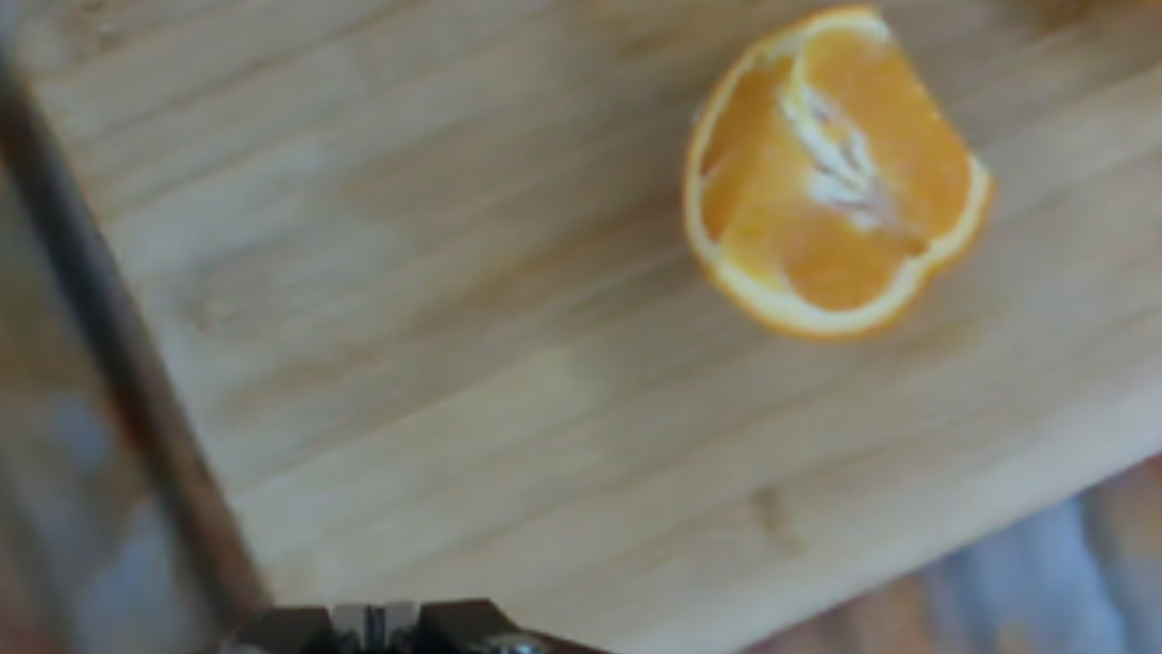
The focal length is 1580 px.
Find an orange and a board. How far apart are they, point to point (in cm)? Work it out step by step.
Orange: at (834, 180), depth ≈ 38.5 cm
Board: at (365, 92), depth ≈ 41.6 cm
Offset across the image ≈ 11.7 cm
Depth offset = 41.6 − 38.5 = 3.1 cm
Total distance = √(offset across the image² + depth offset²) = √(11.7² + 3.1²) = 12.1 cm
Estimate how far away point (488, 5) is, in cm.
41.7
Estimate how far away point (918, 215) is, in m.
0.390
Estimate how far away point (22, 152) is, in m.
0.428
